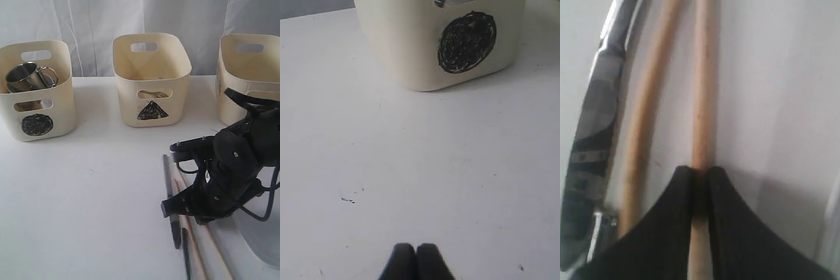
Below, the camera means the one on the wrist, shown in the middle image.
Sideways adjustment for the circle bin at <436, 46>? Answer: About 2.3 cm to the right.
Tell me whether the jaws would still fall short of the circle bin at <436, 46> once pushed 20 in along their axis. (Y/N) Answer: N
